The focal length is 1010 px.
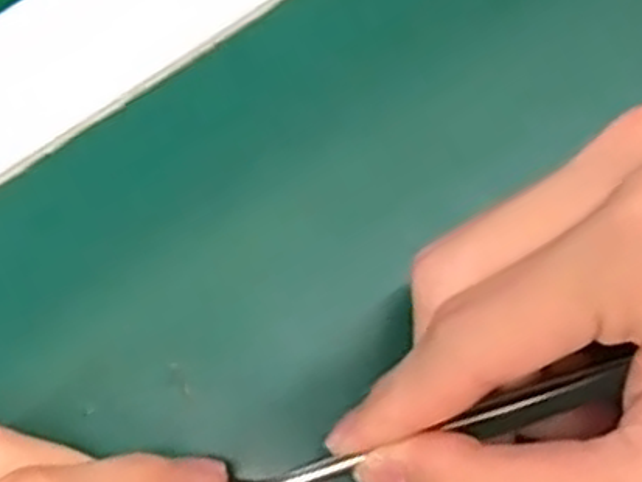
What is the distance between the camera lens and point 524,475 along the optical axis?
0.199 m

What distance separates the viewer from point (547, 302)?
0.627 ft

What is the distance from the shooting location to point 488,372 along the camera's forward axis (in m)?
0.199

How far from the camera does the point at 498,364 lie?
0.650 feet

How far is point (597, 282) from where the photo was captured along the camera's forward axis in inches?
7.31

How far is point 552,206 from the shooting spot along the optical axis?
0.204 meters

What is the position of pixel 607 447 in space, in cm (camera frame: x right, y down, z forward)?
(5.7, 4.1, 19.6)

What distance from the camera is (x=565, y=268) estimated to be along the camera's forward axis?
188mm

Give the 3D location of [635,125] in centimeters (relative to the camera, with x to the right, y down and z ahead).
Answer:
(6.3, -2.3, 19.9)

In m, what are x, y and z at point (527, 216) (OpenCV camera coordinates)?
(0.043, -0.005, 0.206)

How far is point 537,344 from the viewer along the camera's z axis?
0.636 feet

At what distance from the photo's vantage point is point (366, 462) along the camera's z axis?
0.227 m

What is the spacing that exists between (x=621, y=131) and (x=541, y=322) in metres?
0.042
